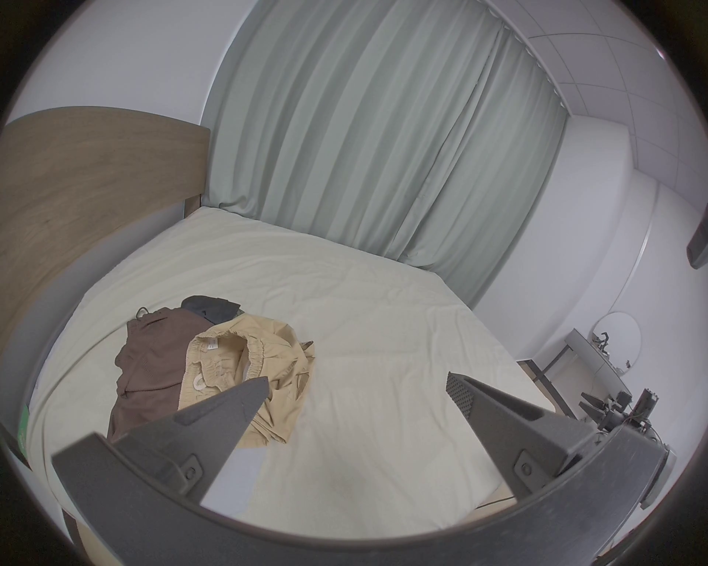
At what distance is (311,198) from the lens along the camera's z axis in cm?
115.8

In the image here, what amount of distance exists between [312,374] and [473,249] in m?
1.806

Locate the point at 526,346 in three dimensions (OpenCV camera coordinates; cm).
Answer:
(169.2, 62.2, 143.2)

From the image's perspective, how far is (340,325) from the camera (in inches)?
24.62

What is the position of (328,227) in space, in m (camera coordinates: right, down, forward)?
(-0.179, -0.394, 1.296)

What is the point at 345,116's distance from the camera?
90.1 centimetres

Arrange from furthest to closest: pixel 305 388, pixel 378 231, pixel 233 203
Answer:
pixel 378 231 → pixel 233 203 → pixel 305 388

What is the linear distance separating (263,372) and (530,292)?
2.241m

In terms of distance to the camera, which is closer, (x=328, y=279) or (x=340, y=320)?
(x=340, y=320)

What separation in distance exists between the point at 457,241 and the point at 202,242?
5.932 feet

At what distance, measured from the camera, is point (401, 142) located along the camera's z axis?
1051 mm

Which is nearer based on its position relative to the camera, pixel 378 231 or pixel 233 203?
pixel 233 203

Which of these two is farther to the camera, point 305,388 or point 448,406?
point 448,406

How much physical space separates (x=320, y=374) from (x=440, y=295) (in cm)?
109.1

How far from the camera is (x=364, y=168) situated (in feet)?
3.666

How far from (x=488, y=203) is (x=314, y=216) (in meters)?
1.472

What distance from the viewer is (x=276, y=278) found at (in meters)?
0.699

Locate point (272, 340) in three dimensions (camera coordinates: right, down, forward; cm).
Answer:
(-15.0, 10.4, 32.9)

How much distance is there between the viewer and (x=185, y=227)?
0.696 m

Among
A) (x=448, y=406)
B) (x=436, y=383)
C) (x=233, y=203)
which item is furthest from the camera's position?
(x=233, y=203)

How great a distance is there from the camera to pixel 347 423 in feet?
1.197

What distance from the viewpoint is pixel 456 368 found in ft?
2.124

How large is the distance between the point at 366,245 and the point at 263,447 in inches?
54.21
